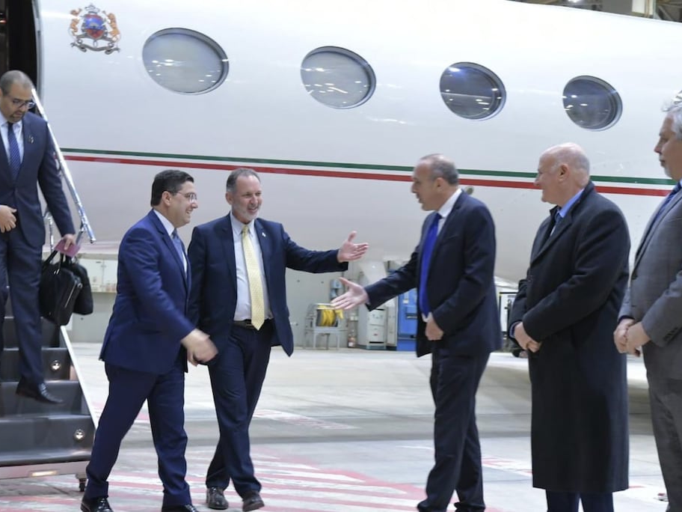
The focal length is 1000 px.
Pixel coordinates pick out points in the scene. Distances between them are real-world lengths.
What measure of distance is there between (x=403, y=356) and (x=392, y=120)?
549 inches

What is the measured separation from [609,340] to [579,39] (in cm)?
550

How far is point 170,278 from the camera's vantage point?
5027mm

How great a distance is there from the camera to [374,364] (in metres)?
18.9

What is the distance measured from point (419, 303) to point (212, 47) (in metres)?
3.56

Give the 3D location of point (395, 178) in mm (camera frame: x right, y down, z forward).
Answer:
(458, -654, 8456)

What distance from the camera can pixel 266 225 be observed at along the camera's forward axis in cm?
576

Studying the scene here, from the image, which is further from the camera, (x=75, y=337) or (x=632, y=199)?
(x=75, y=337)

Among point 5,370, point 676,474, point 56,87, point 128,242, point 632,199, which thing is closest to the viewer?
point 676,474

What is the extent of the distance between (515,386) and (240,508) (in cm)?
943

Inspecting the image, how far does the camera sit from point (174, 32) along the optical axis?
25.5ft

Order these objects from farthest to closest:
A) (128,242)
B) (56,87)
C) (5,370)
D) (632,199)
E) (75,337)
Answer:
(75,337), (632,199), (56,87), (5,370), (128,242)

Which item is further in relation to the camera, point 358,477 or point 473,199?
point 358,477

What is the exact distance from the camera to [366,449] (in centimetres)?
779

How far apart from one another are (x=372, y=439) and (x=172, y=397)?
3603 millimetres

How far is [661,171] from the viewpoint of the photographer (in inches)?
372

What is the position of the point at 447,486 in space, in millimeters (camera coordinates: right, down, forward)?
(510, 1105, 4796)

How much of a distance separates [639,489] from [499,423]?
3.66 meters

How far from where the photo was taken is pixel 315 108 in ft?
26.6

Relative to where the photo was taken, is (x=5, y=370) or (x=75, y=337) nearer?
(x=5, y=370)

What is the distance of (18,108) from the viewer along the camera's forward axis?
5.72m

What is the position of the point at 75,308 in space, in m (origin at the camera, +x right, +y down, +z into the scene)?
(-1.56, 0.30, 5.85)

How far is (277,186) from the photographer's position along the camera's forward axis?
8.14 m
